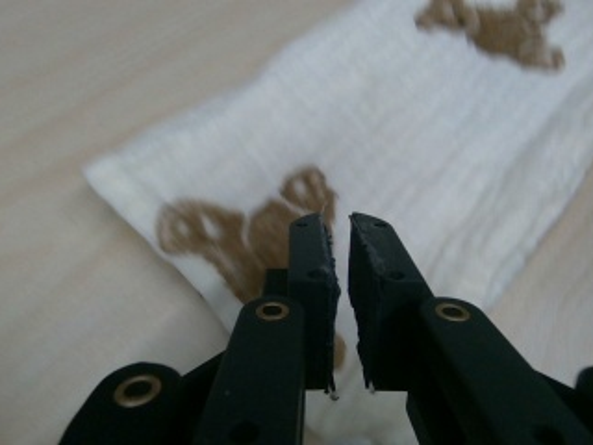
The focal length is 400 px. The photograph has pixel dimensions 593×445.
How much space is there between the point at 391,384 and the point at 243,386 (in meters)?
0.039

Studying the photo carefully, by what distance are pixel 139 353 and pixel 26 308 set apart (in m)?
0.043

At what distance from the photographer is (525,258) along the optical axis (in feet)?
0.503

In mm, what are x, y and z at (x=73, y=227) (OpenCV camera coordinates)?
(-84, 2, 153)

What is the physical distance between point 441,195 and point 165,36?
154 millimetres

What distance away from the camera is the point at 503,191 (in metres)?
0.167

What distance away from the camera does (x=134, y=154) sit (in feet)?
0.552

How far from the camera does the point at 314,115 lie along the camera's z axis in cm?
18.1

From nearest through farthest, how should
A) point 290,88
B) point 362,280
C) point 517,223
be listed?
point 362,280 → point 517,223 → point 290,88

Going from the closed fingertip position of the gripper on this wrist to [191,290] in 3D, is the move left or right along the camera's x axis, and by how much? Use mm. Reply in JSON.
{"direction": "left", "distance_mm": 48}

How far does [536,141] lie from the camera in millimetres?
179

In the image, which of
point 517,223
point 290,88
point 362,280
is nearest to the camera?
point 362,280

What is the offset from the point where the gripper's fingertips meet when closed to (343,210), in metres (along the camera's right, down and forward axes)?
(0.008, -0.012, 0.047)

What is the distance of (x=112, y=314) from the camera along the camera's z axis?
139 millimetres

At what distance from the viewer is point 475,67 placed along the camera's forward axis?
0.199 meters

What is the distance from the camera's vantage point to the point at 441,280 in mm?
148

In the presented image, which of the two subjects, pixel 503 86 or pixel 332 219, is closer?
pixel 332 219

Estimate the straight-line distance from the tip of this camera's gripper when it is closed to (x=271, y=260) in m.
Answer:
0.041

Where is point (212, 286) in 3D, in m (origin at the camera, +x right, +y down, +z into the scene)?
(-0.030, 0.023, 0.144)

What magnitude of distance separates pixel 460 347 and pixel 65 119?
7.12 inches

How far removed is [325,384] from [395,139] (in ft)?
0.403

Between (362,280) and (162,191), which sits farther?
(162,191)

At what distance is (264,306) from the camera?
0.074m

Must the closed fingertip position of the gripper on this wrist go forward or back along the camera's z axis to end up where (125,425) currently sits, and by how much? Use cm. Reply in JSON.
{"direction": "back", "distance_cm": 6.1}

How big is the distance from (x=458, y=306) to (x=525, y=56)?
0.613ft

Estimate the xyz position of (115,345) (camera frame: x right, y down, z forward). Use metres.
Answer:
(-0.060, 0.041, 0.135)

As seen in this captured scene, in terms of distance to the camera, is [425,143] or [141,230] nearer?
[141,230]
